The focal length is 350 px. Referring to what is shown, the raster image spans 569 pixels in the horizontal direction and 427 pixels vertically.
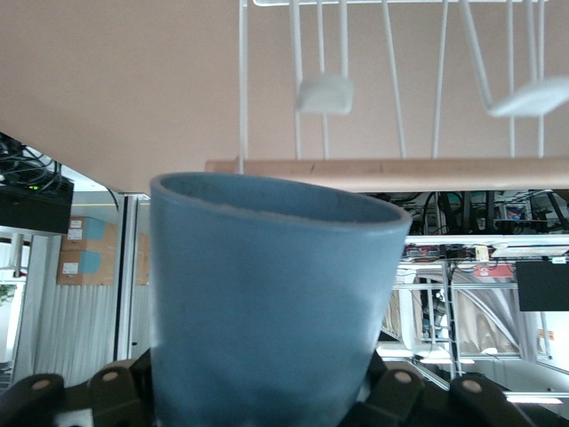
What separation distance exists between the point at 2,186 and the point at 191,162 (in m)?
0.35

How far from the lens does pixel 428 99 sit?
1.404 feet

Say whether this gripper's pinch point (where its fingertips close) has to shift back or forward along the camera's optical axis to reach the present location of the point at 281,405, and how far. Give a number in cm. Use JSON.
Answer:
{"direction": "back", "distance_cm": 5.8}

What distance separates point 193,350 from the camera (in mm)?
111

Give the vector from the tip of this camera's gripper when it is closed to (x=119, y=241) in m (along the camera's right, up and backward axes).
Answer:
(-0.394, 0.004, -0.663)

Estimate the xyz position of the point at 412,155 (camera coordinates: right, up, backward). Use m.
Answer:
(0.223, 0.110, -0.611)

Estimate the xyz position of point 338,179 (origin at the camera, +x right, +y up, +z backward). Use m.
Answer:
(0.024, 0.018, -0.160)

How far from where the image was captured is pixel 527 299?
209.9cm

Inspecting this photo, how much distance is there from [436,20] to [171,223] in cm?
31.0

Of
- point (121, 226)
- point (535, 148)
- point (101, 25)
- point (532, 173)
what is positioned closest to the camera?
point (532, 173)

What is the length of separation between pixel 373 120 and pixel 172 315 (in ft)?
1.43

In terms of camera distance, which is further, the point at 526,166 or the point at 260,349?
the point at 526,166

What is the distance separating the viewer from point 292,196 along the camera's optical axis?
0.504ft

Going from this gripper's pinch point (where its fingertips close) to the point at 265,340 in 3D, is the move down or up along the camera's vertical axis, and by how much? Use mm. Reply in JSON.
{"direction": "up", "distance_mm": 27}

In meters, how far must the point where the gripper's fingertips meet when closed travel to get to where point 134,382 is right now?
0.06

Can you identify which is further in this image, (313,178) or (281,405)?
(313,178)

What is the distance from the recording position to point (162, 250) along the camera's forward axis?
0.11 m

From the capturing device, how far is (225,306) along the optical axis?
9.9cm

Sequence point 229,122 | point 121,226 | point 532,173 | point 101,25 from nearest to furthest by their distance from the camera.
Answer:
point 532,173 < point 101,25 < point 229,122 < point 121,226

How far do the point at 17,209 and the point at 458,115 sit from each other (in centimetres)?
81.1

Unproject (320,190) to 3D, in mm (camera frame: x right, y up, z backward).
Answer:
(15, 12, -155)

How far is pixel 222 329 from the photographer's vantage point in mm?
102

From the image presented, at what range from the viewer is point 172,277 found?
108mm

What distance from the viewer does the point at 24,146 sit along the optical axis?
1.838 feet

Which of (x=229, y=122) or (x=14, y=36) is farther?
(x=229, y=122)

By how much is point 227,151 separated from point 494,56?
400 millimetres

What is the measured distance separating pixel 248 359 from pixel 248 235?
0.130 feet
